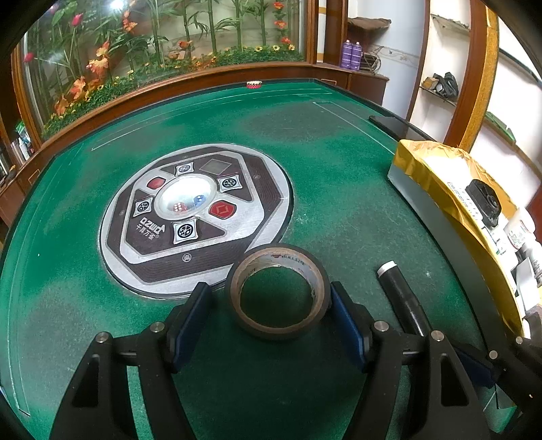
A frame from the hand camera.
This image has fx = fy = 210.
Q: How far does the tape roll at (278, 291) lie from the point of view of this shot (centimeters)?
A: 11.3
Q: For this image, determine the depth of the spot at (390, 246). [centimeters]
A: 13.0
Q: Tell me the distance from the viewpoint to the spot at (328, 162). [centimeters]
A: 19.2
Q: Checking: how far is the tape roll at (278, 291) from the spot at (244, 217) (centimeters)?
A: 5.9
